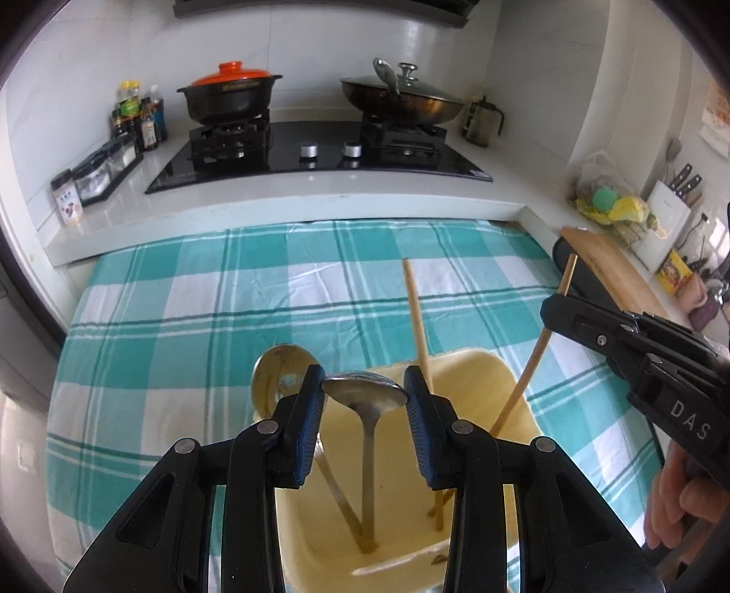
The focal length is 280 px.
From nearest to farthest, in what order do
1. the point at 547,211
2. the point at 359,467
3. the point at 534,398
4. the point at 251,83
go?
the point at 359,467 < the point at 534,398 < the point at 251,83 < the point at 547,211

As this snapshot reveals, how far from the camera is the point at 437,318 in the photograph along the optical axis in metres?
0.352

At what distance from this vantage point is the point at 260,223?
42.0 cm

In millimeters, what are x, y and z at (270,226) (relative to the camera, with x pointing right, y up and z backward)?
(-148, 120, -425)

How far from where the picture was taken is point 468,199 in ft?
1.598

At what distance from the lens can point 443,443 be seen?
0.074m

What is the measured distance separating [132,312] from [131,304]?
0.059 ft

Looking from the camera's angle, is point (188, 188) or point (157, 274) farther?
point (188, 188)

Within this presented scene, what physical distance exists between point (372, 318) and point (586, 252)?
43.1 centimetres

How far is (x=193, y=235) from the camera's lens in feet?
1.283

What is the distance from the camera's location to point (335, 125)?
71.2 centimetres

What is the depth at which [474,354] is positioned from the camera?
0.569 ft

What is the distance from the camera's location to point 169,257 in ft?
1.182

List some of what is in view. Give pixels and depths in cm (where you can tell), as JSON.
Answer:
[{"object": "lidded wok", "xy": [402, 101], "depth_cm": 47.5}, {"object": "teal checked cloth", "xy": [192, 319], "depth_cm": 30.2}, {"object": "wooden board", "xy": [612, 269]}, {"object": "orange lid", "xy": [231, 75]}, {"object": "cream-yellow bin", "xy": [502, 379], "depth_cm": 16.5}, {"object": "black hob", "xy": [320, 155], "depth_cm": 51.9}]

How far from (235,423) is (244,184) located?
377 millimetres

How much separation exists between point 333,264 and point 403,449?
0.261 m

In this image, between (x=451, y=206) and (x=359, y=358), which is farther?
(x=451, y=206)

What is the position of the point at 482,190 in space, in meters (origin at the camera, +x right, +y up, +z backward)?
(0.253, 0.236, -0.527)
